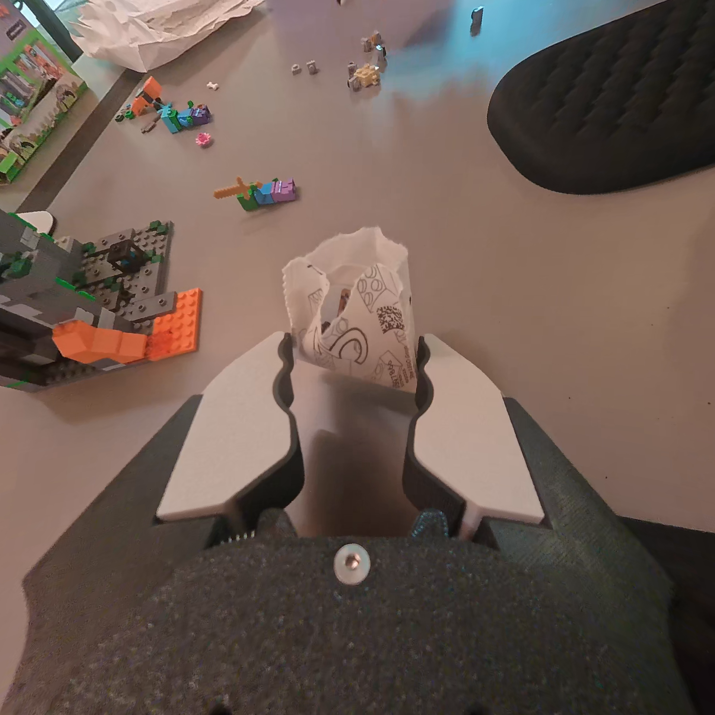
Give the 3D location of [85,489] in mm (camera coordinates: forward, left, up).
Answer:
(171, 155, -75)

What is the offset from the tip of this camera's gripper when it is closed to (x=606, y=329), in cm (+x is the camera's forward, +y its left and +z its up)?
(0.0, -12.0, 0.4)

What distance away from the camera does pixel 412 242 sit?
0.189 meters

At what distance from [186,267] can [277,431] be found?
0.666ft

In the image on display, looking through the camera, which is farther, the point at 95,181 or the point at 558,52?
the point at 95,181

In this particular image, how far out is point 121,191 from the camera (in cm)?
28.7

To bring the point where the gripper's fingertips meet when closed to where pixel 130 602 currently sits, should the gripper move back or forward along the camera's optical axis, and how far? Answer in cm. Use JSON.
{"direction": "back", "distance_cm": 9.7}

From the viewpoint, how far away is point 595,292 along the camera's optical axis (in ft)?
0.497

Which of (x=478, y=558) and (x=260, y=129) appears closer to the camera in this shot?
(x=478, y=558)

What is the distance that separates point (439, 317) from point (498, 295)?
1.30 inches

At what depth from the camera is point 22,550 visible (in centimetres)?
16.4

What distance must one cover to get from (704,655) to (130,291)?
12.88 inches

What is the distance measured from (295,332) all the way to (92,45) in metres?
0.608

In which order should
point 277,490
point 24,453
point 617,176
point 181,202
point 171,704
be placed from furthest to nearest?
point 181,202, point 24,453, point 617,176, point 277,490, point 171,704

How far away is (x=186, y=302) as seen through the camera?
207 mm

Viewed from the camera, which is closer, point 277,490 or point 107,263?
point 277,490

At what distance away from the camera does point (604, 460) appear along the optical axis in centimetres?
12.3

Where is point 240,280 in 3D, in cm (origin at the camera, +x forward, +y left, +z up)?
(20.9, 8.1, 5.3)

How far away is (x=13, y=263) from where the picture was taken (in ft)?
0.459

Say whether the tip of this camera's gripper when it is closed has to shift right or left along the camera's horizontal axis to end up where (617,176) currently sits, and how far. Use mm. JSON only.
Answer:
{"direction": "right", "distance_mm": 143}

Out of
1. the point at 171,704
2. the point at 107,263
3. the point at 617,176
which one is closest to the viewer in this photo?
the point at 171,704

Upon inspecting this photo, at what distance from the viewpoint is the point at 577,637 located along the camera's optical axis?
42mm

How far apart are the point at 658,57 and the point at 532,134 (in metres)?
0.082

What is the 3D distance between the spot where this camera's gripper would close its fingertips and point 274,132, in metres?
0.243

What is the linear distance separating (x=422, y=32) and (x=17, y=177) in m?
0.472

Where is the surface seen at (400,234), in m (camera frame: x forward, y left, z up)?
(0.193, -0.028, 0.080)

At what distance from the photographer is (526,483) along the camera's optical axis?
67 millimetres
